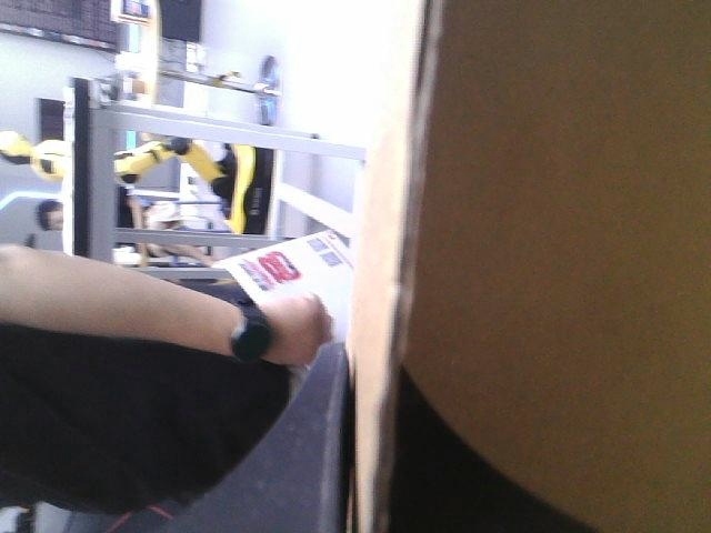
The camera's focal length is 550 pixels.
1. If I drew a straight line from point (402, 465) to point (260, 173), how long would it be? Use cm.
272.2 cm
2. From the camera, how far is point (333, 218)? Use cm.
199.0 cm
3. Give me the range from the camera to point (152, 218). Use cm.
403.6 cm
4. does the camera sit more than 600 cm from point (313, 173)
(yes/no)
no
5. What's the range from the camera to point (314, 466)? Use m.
0.072 m
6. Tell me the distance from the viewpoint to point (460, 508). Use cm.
6.2 cm
